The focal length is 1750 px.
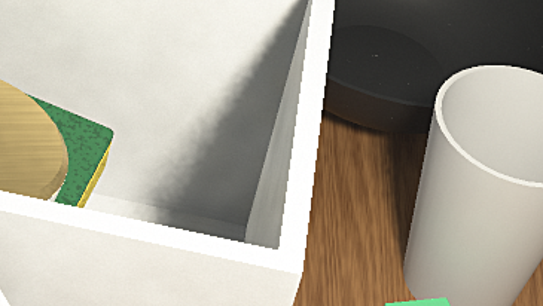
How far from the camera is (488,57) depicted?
1.03 meters

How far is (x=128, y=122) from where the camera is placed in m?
0.86

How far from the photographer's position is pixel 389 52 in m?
1.03

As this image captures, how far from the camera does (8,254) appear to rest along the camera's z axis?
0.66 meters

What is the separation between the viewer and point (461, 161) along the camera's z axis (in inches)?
32.02

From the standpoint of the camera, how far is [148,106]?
85.6 cm

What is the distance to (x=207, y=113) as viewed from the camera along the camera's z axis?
85.5 centimetres

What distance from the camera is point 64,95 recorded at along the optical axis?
856mm

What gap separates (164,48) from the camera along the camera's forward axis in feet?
2.73
